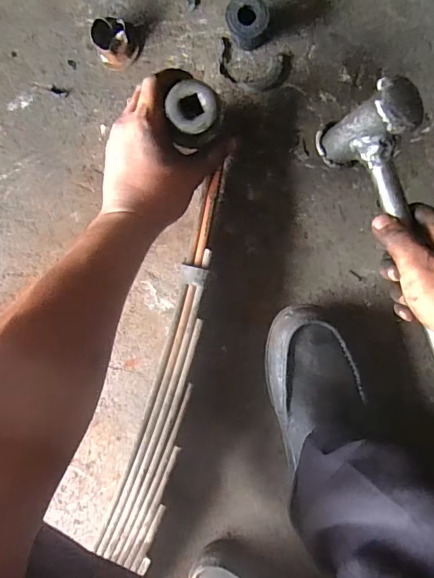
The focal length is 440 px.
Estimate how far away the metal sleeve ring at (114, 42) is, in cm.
52.0
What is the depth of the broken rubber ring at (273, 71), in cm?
52.5
